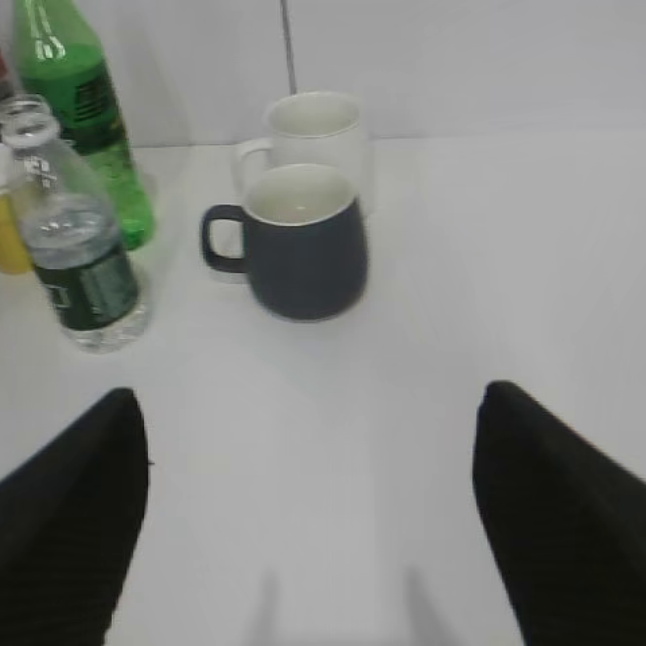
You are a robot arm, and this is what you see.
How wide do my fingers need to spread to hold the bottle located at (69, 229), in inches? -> 2.1 in.
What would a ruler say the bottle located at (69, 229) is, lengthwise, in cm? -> 16.0 cm.
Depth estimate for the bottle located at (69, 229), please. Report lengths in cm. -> 39.1 cm.
